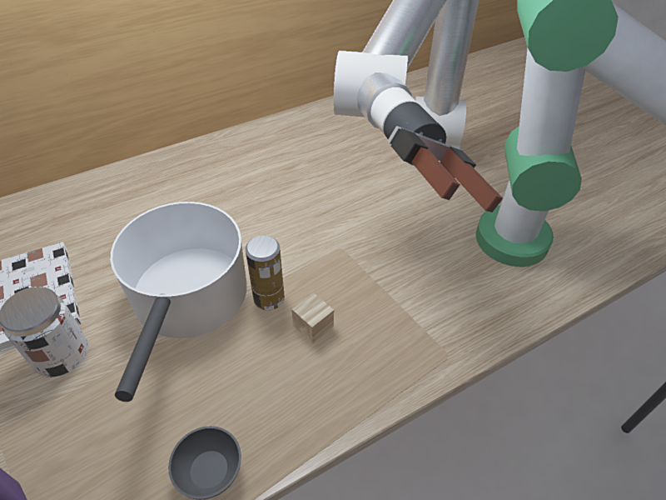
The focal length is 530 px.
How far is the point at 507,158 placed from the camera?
88.4cm

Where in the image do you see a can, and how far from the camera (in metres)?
[265,272], 0.804 metres

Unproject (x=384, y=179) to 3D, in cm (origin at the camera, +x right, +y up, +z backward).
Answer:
(10.9, 14.9, -111.5)

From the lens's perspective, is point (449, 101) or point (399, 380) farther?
point (449, 101)

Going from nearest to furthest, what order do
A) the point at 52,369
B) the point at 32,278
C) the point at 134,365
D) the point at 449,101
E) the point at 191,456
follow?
the point at 134,365, the point at 191,456, the point at 52,369, the point at 32,278, the point at 449,101

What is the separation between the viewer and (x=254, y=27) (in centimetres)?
110.0

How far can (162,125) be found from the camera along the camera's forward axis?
3.745ft

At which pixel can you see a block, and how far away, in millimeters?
(313, 317), 817 millimeters

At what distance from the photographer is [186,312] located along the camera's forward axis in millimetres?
795

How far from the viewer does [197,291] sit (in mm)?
767

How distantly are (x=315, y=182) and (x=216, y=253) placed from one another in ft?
0.90

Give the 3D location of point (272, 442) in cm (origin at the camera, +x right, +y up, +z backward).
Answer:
(-8.4, -26.8, -73.4)

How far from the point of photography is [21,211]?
103.7cm

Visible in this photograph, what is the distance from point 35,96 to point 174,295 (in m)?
0.52

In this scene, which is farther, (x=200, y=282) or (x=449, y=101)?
(x=449, y=101)

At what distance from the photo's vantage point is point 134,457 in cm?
71.7

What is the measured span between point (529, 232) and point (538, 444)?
925 millimetres

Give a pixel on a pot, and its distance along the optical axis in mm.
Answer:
(175, 266), 940 mm

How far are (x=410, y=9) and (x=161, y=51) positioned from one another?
0.52 meters

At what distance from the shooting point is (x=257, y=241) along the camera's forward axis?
80.6cm

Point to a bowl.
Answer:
[205, 462]
